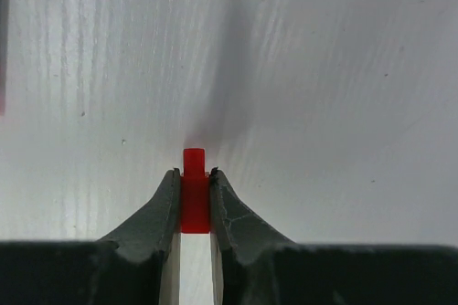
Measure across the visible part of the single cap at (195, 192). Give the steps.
Real size: about 3.3 cm
Edges: (195, 148), (195, 233)
Size in pixels = 233 - 148 = 85 px
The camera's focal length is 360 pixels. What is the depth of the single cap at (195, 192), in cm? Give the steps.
Distance from the camera = focal length * real size / size in pixels = 360 * 3.3 / 85 = 14.0 cm
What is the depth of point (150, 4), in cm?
13.1
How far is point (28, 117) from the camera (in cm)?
15.3
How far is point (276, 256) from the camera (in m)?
0.036
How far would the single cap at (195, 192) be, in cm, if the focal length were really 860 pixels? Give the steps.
Distance from the camera = focal length * real size / size in pixels = 860 * 3.3 / 85 = 33.4 cm
